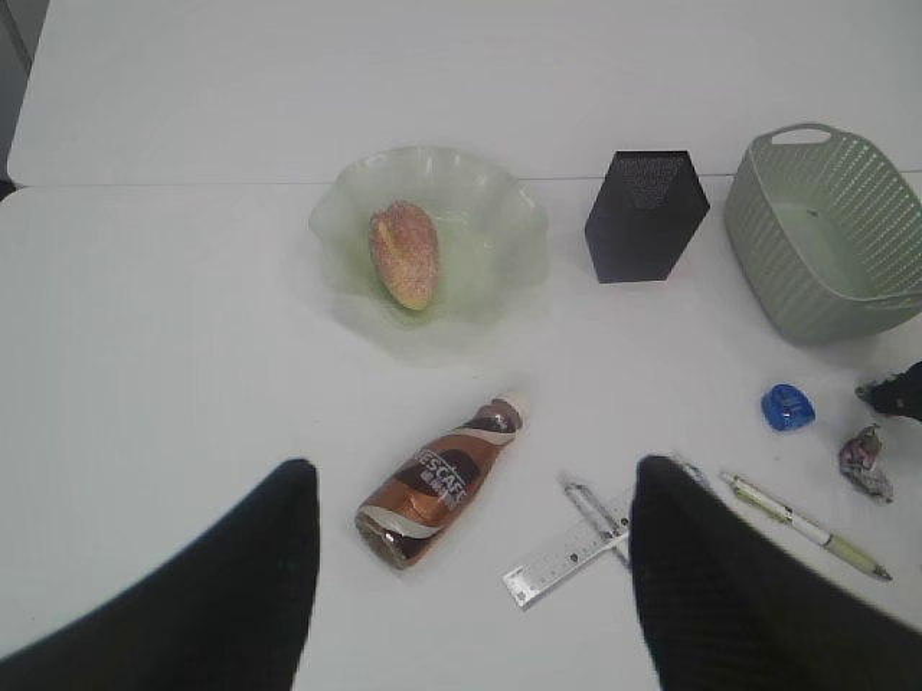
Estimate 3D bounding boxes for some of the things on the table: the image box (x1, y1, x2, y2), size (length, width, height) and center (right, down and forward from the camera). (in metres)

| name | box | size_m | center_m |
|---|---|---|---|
| blue bottle cap | [761, 384, 815, 432] | [0.039, 0.033, 0.020] | [0.287, 0.057, 0.636] |

